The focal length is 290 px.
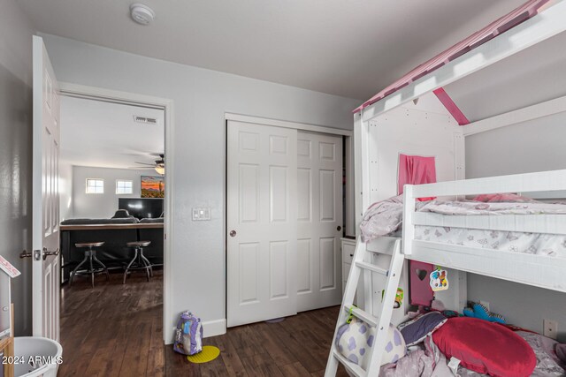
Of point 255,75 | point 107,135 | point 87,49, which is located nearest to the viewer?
point 87,49

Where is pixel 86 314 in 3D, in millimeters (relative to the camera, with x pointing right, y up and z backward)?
(-2067, -1328, -3037)

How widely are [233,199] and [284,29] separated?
1.51m

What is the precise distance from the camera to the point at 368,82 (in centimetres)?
291

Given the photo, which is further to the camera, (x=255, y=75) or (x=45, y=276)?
(x=255, y=75)

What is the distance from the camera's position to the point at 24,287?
5.75 feet

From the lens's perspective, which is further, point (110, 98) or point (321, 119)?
point (321, 119)

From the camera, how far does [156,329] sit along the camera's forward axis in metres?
2.68

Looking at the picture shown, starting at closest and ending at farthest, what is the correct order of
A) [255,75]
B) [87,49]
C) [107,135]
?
1. [87,49]
2. [255,75]
3. [107,135]

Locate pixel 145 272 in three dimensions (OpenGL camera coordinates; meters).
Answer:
(-2.34, -1.43, -4.91)

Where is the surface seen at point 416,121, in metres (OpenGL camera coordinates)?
(0.97, 0.49, -2.10)

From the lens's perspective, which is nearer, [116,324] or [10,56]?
[10,56]

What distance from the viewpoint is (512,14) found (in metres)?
1.08

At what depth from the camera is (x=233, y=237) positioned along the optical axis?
2.76m

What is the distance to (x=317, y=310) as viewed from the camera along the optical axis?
315 cm

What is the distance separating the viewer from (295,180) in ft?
10.1

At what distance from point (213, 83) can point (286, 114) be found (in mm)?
775

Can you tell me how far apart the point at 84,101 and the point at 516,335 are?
4.65 metres

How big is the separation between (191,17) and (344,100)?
1938mm

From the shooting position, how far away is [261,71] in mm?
2688

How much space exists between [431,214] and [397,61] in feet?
5.44

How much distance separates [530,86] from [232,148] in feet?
7.58

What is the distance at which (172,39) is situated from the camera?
2.15 m
